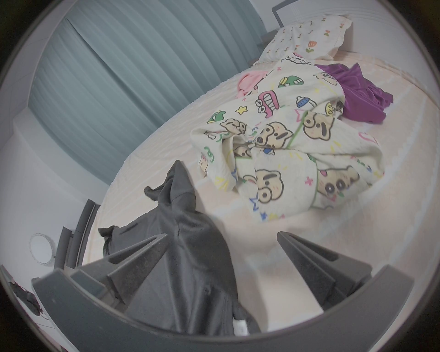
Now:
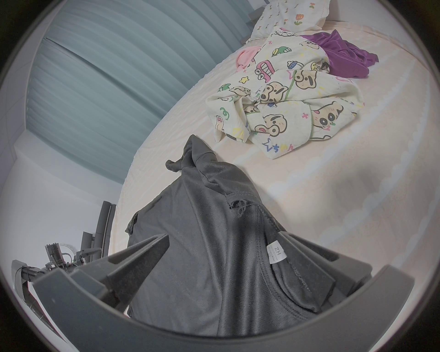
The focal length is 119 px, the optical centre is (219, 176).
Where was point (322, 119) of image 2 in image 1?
[328, 185]
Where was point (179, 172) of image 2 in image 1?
[156, 203]
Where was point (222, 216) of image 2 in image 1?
[191, 275]
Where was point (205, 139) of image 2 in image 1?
[189, 169]
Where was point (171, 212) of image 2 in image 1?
hidden
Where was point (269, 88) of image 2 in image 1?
[269, 130]
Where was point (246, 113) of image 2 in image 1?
[236, 156]
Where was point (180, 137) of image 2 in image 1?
[168, 157]
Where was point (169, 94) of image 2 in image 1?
[169, 105]
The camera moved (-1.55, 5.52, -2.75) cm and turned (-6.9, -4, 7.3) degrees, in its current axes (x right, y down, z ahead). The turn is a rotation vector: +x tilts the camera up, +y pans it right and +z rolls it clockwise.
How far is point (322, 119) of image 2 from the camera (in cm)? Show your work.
Match in image 1: (328, 185)
Lens distortion: too large to triangulate
Depth by eye ≈ 11.1 cm
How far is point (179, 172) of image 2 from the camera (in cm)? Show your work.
Match in image 1: (156, 203)
Lens distortion: too large to triangulate
Depth by eye ≈ 31.1 cm
